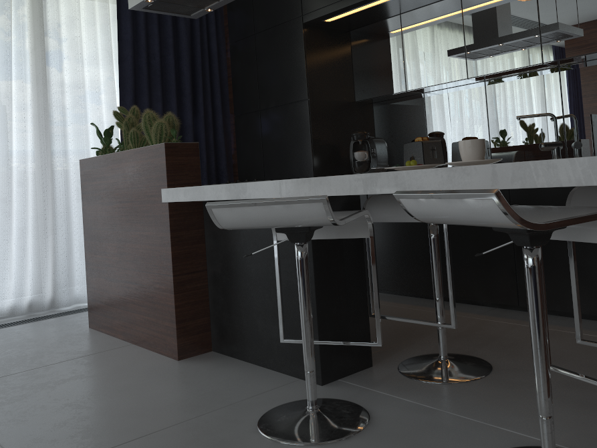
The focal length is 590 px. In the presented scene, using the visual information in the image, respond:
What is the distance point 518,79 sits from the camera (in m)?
3.61

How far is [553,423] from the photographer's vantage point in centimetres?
145

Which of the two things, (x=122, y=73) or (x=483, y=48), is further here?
(x=122, y=73)

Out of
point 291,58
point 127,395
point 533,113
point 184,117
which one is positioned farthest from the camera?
point 184,117

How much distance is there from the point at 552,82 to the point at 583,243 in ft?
3.84

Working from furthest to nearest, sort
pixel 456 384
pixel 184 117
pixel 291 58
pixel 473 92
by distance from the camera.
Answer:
pixel 184 117 → pixel 291 58 → pixel 473 92 → pixel 456 384

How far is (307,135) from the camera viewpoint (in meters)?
4.16

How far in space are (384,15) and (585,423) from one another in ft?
9.94

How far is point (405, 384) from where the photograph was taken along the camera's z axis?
7.15ft

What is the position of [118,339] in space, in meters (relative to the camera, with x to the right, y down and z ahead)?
(-0.93, 0.59, 3.15)

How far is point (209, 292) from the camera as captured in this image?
2773 millimetres

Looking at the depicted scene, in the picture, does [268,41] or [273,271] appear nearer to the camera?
[273,271]

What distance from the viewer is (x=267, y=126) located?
14.8 ft

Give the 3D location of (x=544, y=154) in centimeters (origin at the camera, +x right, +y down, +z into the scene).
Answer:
(149, -42, 355)

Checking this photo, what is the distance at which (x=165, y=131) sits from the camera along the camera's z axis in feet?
8.97

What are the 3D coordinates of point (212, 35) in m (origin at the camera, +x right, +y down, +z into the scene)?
(-0.71, -1.54, 4.73)

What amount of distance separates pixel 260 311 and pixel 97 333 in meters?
1.27

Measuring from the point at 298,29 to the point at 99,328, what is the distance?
237 centimetres

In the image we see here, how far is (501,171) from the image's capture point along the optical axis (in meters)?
1.35

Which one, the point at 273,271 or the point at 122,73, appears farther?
the point at 122,73

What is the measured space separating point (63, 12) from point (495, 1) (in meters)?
2.93

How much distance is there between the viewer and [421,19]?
12.7 ft

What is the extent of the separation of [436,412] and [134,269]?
1649mm
